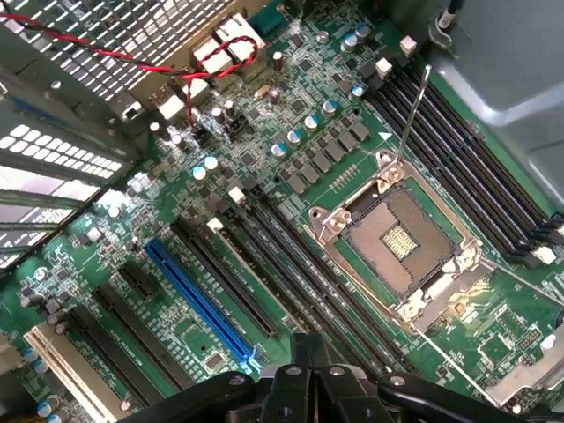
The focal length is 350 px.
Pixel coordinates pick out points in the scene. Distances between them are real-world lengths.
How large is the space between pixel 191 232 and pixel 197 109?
77 millimetres

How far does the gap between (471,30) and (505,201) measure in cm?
10.3

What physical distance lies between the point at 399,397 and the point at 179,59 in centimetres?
18.7

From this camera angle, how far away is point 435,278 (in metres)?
0.216

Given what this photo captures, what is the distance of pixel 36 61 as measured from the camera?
128 millimetres

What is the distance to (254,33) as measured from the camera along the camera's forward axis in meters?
0.189

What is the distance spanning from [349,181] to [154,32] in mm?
133

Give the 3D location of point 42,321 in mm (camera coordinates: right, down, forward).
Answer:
(-145, 64, 209)

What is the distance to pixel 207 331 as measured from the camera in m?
0.213

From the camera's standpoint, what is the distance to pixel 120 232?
21.4 cm

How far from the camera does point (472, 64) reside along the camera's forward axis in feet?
0.661

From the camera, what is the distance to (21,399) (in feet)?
0.669

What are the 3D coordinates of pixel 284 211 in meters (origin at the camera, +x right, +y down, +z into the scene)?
(0.002, -0.003, 0.216)

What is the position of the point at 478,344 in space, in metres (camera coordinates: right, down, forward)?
(0.124, 0.081, 0.217)

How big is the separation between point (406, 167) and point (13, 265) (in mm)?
249

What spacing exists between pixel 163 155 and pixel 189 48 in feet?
0.213

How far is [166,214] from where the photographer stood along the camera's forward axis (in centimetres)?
21.5

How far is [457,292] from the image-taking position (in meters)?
0.206

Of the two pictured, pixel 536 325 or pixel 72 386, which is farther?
pixel 536 325
